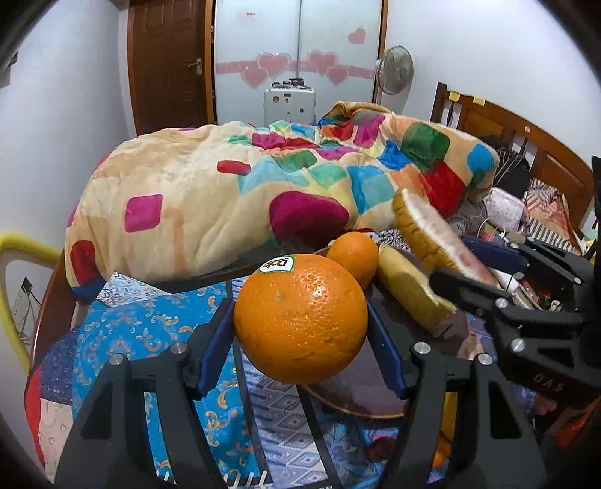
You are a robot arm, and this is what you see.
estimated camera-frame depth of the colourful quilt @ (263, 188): 15.8 inches
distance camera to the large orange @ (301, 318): 3.3 inches
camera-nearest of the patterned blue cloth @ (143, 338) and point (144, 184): the patterned blue cloth @ (143, 338)
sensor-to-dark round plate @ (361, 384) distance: 6.1 inches
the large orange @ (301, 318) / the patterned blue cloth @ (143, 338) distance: 7.8 inches
